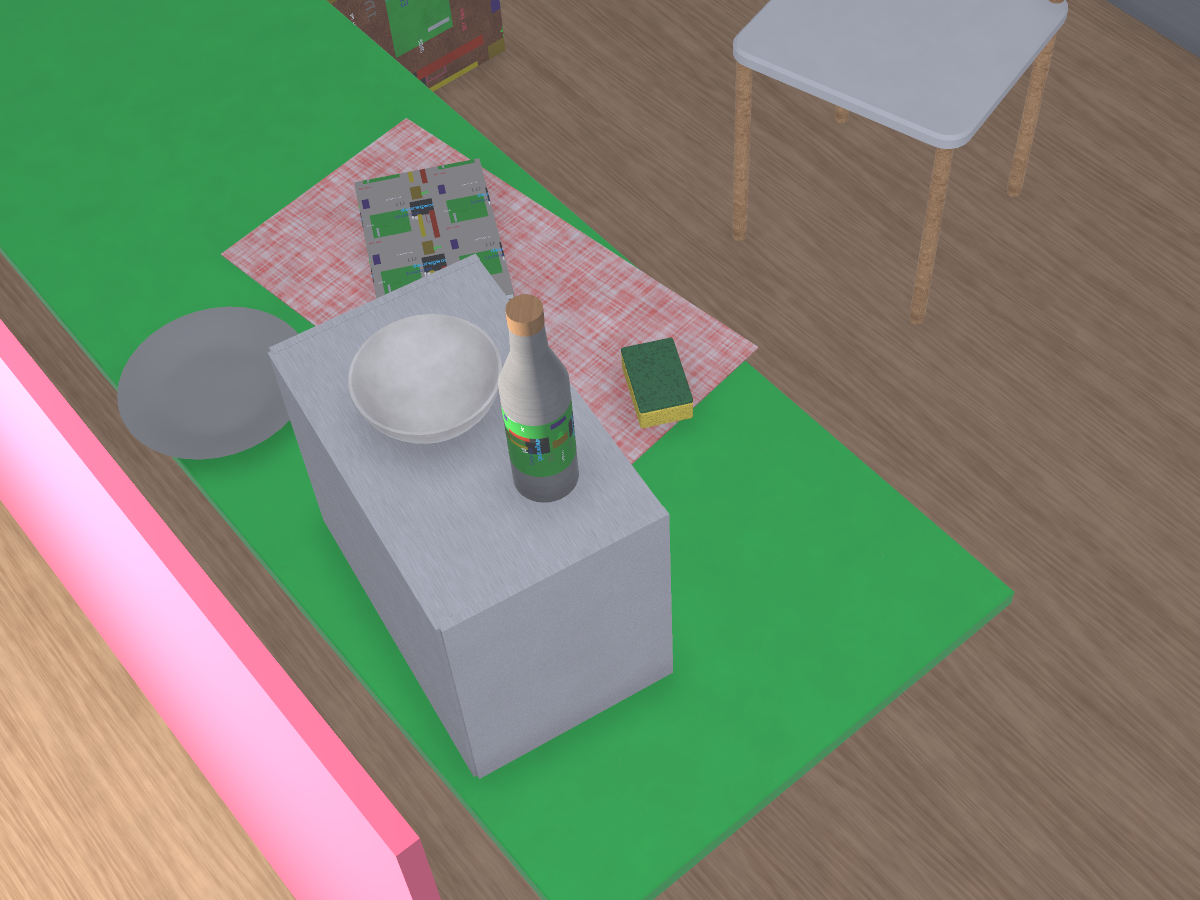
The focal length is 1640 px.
closer to viewer the bottle near (537, 407) vs the plate near (205, 384) = the bottle
distance camera to the sponge near (657, 382) = 188 cm
closer to camera (the bowl near (425, 378) vs the surface at (444, 226)) = the bowl near (425, 378)
